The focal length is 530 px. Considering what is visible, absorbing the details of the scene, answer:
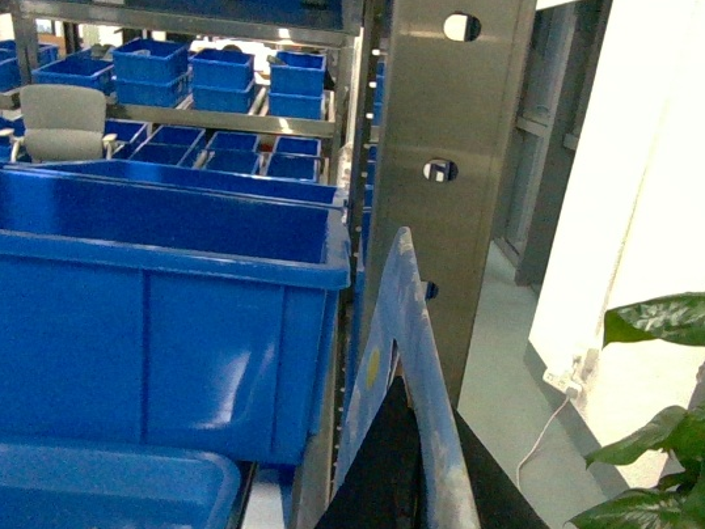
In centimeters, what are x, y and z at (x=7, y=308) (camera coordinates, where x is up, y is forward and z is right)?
(-3.1, 37.8, -24.6)

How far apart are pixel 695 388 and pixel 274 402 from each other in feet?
4.218

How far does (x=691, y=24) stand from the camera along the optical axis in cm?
128.9

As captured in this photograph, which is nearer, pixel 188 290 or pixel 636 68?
pixel 188 290

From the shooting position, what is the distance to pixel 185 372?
0.395 metres

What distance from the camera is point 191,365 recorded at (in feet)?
1.294

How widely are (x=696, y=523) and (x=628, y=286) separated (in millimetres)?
834

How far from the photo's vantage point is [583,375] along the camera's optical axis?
1.713m

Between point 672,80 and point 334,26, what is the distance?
968 mm

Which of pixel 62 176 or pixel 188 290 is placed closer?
pixel 188 290

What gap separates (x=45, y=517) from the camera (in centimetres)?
36.7

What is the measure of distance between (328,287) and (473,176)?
0.157 m

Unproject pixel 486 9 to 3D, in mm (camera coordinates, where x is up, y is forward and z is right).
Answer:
(87, 177, 46)

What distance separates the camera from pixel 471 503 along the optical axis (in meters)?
0.067

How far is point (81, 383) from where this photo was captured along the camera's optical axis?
395mm

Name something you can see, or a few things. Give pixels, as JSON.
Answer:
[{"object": "thin pale sheet", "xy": [395, 325]}]

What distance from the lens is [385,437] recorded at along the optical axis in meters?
0.077

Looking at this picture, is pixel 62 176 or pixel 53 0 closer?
pixel 62 176
